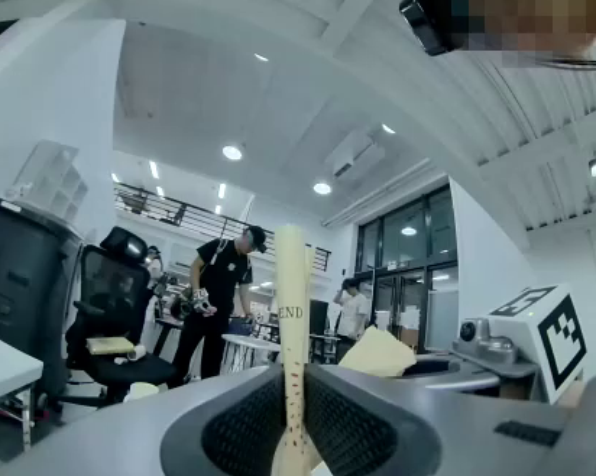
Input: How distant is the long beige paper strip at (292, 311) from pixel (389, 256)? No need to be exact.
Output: About 20 ft apart.
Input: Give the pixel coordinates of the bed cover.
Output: I can't tell, because I don't see any bed cover.
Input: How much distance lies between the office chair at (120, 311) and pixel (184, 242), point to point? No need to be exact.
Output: ~16 ft
